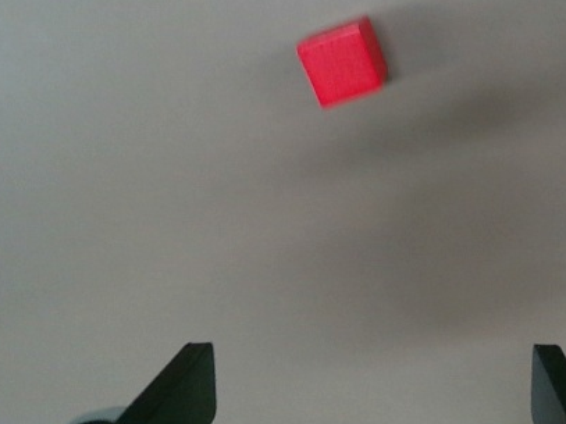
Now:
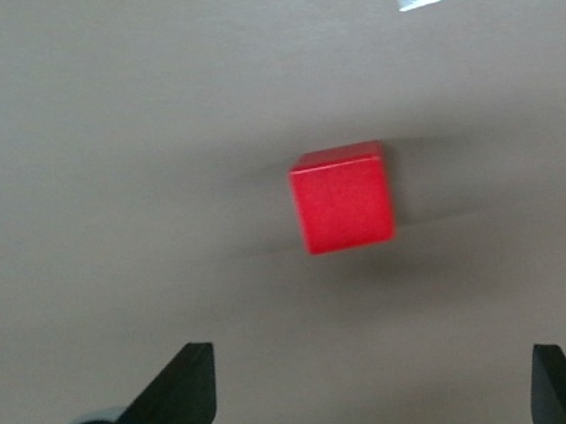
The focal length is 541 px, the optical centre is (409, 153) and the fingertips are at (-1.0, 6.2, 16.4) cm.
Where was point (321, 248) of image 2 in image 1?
[329, 102]
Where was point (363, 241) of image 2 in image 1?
[358, 92]
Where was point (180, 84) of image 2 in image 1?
out of view
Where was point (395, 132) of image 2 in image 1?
[380, 7]
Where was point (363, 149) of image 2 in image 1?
[352, 24]
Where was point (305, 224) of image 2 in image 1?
[313, 86]
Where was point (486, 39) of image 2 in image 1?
out of view
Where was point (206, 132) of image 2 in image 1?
[233, 27]
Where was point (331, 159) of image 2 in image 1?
[328, 35]
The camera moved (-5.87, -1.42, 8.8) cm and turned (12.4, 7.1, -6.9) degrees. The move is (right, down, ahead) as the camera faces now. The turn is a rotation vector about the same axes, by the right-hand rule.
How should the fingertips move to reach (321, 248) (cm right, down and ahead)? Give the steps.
Match in image 1: (329, 102)
Lens distortion: small
Without the rotation = (329, 102) rotated by (-12.4, -7.1, 6.9) degrees = (258, 206)
Shift in x = 258 − 321 = -63 px
Pixels from centre = 258 − 409 = -151 px
Depth = (focal length × move right − pixels from centre × move ahead) / shift = (541 × (-5.87) − (-151) × 8.8) / (-63) = (-3175.67 − (-1328.8)) / (-63) = -1846.87 / (-63) = 29.3 cm
Right of the camera = (x − centre x) × depth / focal length = (321 − 409) × 29.3 / 541 = -4.8 cm
Down from the camera = (y − centre y) × depth / focal length = (248 − 153) × 29.3 / 541 = 5.1 cm
Offset = (right, down, depth) − fingertips = (-4.8, 5.1, 29.3) − (-1.0, 6.2, 16.4) = (-3.8, -1.1, 12.9) cm
If I closed now, would that point be between the fingertips? no
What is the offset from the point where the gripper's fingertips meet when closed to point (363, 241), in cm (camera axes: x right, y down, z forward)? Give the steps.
Match in image 1: (358, 92)
Lens distortion: small
Without the rotation = (358, 92) rotated by (-12.4, -7.1, 6.9) degrees = (290, 199)
Shift in x = 290 − 363 = -73 px
Pixels from centre = 290 − 409 = -119 px
Depth = (focal length × move right − pixels from centre × move ahead) / shift = (541 × (-5.87) − (-119) × 8.8) / (-73) = (-3175.67 − (-1047.2)) / (-73) = -2128.47 / (-73) = 29.2 cm
Right of the camera = (x − centre x) × depth / focal length = (363 − 409) × 29.2 / 541 = -2.5 cm
Down from the camera = (y − centre y) × depth / focal length = (241 − 153) × 29.2 / 541 = 4.7 cm
Offset = (right, down, depth) − fingertips = (-2.5, 4.7, 29.2) − (-1.0, 6.2, 16.4) = (-1.5, -1.5, 12.8) cm
If I closed now, would that point be between the fingertips? no
